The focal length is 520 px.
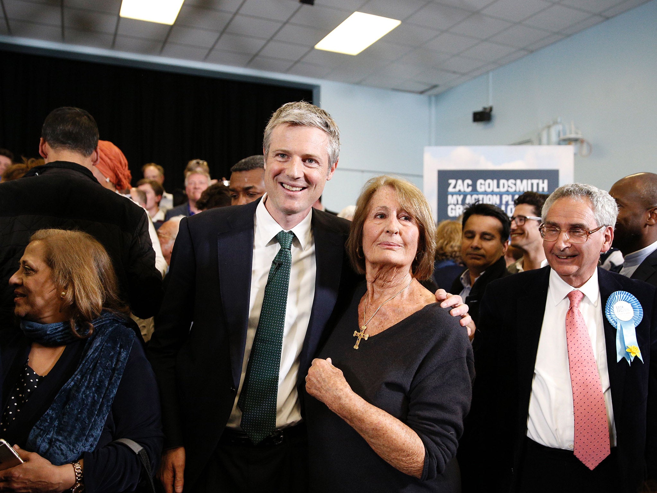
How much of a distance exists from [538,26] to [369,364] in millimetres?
5861

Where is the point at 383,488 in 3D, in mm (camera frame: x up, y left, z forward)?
(-662, -151, 1430)

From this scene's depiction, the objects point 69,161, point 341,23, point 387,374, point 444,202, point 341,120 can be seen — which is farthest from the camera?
point 341,120

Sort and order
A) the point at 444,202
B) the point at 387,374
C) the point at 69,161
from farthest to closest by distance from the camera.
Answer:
1. the point at 444,202
2. the point at 69,161
3. the point at 387,374

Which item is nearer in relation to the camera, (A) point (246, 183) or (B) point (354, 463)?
(B) point (354, 463)

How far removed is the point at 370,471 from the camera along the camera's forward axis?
56.9 inches

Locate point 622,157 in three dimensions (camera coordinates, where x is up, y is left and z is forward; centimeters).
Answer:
(99, -325, 578)

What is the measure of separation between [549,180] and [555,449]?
3775 millimetres

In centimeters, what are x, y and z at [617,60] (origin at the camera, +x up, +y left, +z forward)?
(208, -322, 582)

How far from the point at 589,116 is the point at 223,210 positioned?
580 cm

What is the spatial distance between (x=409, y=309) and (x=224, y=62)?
6702 millimetres

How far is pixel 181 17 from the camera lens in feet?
19.3

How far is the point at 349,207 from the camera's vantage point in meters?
5.02

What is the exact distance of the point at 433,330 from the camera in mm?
1473

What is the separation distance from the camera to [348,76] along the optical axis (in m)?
7.91

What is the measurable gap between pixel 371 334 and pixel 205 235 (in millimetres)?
602

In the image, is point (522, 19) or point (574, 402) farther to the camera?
point (522, 19)

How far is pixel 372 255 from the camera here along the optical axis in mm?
1619

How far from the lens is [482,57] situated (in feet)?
23.2

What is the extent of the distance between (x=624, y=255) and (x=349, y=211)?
2.68 meters

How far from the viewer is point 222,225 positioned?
5.47 feet

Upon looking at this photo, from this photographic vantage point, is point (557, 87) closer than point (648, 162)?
No

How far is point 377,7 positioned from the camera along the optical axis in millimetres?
5633
